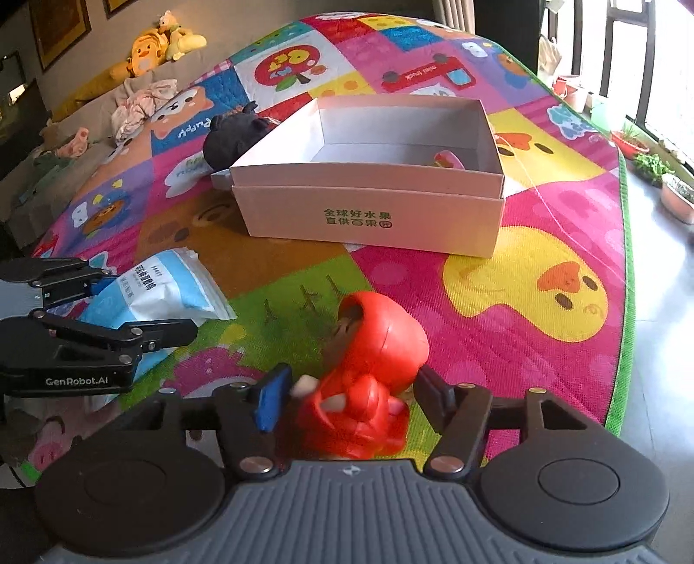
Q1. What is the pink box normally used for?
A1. Holding or packing things

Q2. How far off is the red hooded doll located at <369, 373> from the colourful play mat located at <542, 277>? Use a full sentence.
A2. The real-world distance between the colourful play mat located at <542, 277> and the red hooded doll located at <369, 373> is approximately 161 mm.

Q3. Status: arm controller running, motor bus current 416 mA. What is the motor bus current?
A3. The motor bus current is 416 mA.

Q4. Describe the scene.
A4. A colourful mat with cartoon pictures is spread out in a room, with an open pink box and a few other items on it. Black robot grippers are in the foreground, near a red hooded figure and a blue and white packet. Behind the mat are a sofa with soft toys and some potted plants by a window.

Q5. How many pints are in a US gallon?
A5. Eight pints

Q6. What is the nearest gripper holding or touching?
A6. A red hooded figure

